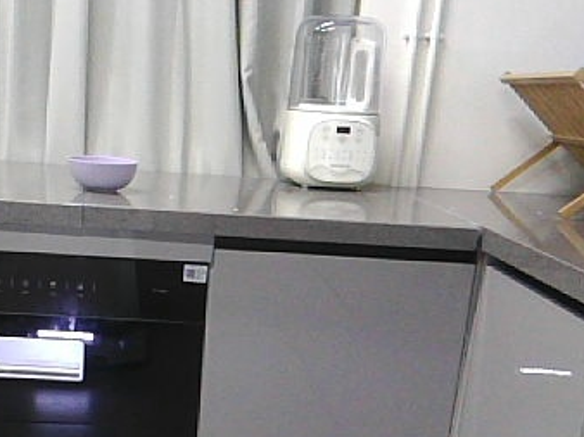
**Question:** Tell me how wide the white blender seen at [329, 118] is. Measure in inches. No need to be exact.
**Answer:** Around 7 inches

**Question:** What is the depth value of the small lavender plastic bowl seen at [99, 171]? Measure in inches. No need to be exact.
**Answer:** Around 62 inches

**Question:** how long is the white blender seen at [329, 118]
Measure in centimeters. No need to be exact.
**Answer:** Around 33 centimeters

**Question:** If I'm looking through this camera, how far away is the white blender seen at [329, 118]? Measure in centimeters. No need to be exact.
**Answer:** Around 170 centimeters

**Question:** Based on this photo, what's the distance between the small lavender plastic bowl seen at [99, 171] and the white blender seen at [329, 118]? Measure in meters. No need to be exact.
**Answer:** Around 0.47 meters

